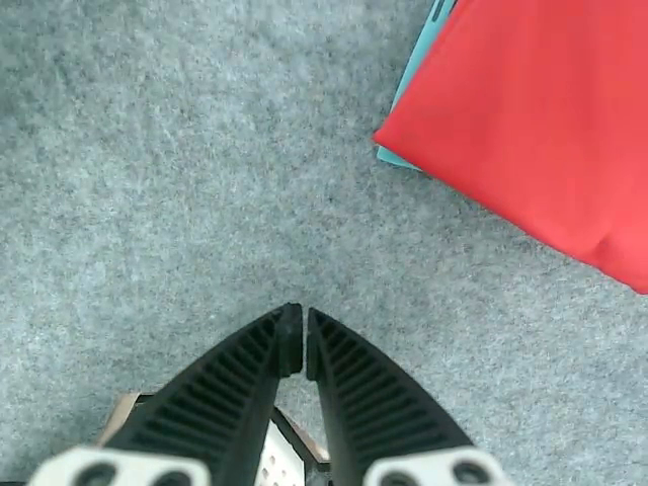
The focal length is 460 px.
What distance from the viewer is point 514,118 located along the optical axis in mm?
191

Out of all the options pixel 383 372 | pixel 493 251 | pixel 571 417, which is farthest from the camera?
pixel 571 417

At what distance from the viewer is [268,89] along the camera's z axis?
0.701ft

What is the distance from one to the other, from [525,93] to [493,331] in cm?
12.9

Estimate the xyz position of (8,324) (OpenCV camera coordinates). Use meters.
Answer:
(-0.167, 0.041, 0.234)

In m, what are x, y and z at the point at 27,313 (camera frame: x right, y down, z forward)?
(-0.156, 0.036, 0.233)

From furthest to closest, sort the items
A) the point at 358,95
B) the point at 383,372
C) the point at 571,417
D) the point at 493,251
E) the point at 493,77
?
the point at 571,417 > the point at 493,251 > the point at 358,95 > the point at 493,77 > the point at 383,372

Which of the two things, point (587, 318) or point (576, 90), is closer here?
point (576, 90)

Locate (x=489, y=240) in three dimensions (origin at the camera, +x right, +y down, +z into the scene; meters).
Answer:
(0.082, -0.002, 0.241)

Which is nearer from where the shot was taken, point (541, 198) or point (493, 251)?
point (541, 198)

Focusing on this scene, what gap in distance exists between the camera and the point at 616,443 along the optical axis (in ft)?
0.92

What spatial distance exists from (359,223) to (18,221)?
16.6 cm

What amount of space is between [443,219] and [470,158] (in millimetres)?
47

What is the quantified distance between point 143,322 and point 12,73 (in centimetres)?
13.1

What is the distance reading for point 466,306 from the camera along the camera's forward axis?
249 mm

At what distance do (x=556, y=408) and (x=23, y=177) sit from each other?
311 millimetres

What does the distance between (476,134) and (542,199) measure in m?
0.04

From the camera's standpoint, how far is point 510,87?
0.19 metres

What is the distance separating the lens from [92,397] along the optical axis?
0.811 ft

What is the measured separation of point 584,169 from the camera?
0.643 ft

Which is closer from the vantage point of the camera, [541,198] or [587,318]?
[541,198]

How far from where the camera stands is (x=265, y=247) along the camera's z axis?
0.23 meters

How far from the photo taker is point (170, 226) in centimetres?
22.7
